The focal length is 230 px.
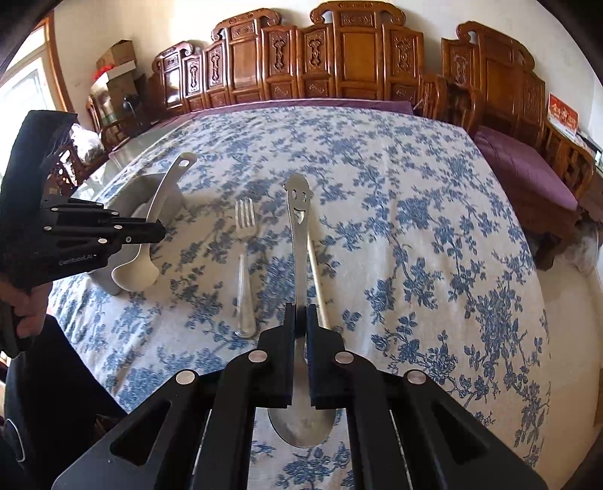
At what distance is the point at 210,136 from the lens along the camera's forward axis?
554 millimetres

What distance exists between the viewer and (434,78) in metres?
0.50

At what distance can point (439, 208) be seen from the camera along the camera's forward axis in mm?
277

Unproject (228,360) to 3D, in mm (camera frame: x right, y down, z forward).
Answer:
(-64, 94, 186)

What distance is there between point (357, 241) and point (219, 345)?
18.1cm

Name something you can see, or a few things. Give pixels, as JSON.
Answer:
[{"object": "metal spoon", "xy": [299, 225]}]

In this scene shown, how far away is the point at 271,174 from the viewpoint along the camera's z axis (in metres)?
0.36

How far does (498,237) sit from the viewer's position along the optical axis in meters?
0.23

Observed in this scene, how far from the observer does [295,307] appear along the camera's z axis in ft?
0.38

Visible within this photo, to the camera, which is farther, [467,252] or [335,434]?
[467,252]

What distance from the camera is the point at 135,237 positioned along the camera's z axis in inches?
6.05

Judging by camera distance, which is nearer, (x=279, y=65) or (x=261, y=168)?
(x=261, y=168)

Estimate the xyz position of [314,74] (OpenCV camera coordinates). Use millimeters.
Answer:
(83, -1011, 1015)

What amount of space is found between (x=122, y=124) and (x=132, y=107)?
0.510 feet

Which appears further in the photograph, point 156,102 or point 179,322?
point 156,102

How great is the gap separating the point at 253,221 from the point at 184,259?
0.10m

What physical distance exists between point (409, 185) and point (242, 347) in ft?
1.02

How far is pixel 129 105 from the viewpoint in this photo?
3.929 ft
